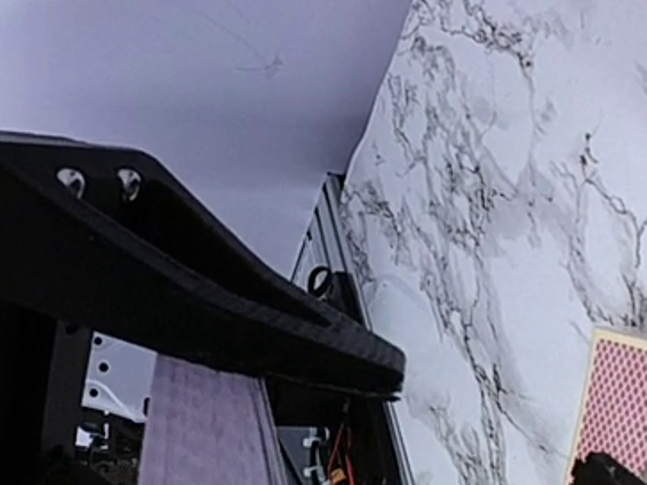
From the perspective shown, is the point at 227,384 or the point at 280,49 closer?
the point at 227,384

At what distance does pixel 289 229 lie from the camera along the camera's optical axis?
0.642 meters

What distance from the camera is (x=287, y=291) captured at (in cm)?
11.5

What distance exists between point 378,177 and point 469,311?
178 millimetres

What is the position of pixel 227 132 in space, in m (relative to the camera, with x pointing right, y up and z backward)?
(-0.088, 0.100, -0.552)

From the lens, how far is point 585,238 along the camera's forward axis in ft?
0.780

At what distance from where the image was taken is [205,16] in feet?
1.556

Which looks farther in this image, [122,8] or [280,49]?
[280,49]

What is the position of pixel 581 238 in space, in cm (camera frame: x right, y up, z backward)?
(10.7, 0.1, -24.0)

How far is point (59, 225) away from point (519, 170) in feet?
0.822

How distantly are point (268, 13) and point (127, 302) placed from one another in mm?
443

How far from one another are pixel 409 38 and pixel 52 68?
0.987 ft

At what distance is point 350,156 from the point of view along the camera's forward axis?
1.936 feet

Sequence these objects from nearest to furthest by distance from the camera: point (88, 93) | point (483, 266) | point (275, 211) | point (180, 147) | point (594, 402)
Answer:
point (594, 402)
point (483, 266)
point (88, 93)
point (180, 147)
point (275, 211)

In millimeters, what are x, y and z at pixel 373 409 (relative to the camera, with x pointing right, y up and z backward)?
(34, -114, -411)

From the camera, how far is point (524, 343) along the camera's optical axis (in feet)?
0.883

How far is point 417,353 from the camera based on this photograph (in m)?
0.373

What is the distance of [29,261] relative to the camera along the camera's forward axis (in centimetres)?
8.2

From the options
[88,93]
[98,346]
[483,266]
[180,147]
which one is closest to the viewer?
[483,266]

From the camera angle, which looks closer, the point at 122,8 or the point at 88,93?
the point at 122,8

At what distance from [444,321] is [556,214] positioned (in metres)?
0.109

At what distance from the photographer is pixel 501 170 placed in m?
0.305

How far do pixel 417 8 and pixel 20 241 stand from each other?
16.06 inches
